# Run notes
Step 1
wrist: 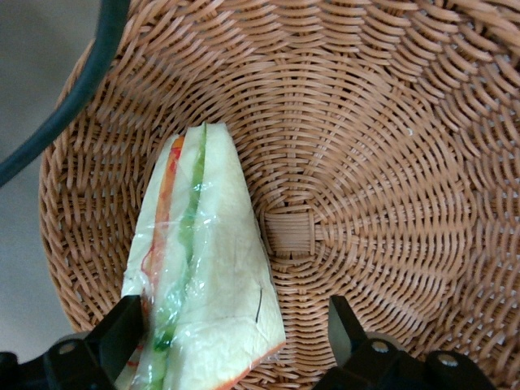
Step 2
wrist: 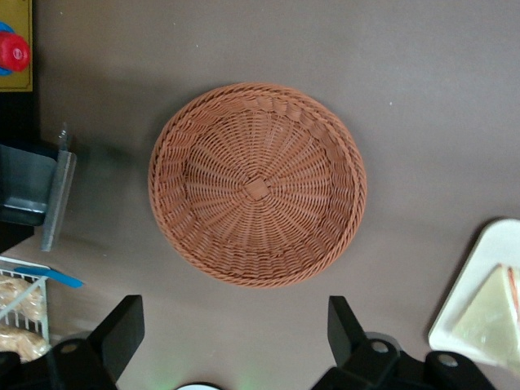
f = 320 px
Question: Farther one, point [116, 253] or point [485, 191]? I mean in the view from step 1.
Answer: Point [116, 253], by depth.

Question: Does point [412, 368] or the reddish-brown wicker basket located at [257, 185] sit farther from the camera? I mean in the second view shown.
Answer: The more distant is the reddish-brown wicker basket located at [257, 185].

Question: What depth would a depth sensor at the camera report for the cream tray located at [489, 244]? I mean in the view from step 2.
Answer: Its depth is about 477mm.

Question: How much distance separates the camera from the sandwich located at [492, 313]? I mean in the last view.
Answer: Looks like 520mm.

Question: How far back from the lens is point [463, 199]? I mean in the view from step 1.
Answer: Roughly 184mm from the viewpoint.

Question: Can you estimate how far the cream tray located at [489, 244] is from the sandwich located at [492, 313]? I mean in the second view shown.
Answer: They're about 135mm apart.

